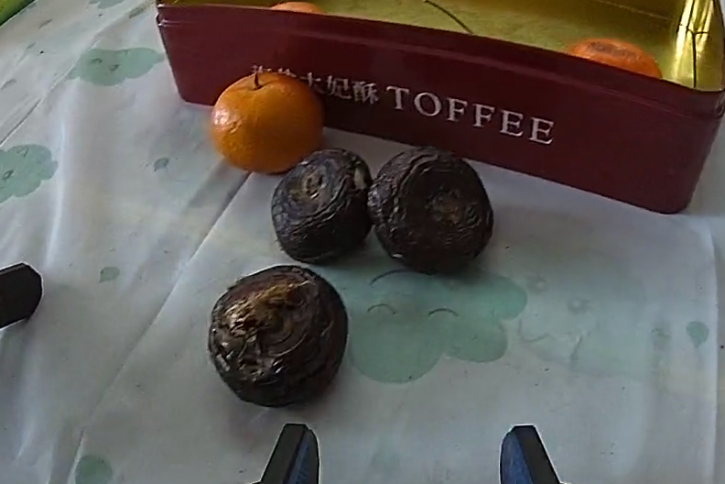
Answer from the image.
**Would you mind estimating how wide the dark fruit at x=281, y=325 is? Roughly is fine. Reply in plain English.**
Something like 4 cm.

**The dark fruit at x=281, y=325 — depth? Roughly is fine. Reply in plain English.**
Close to 14 cm.

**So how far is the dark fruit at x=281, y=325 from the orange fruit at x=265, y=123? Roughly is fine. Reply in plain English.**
Best guess: 8 cm.

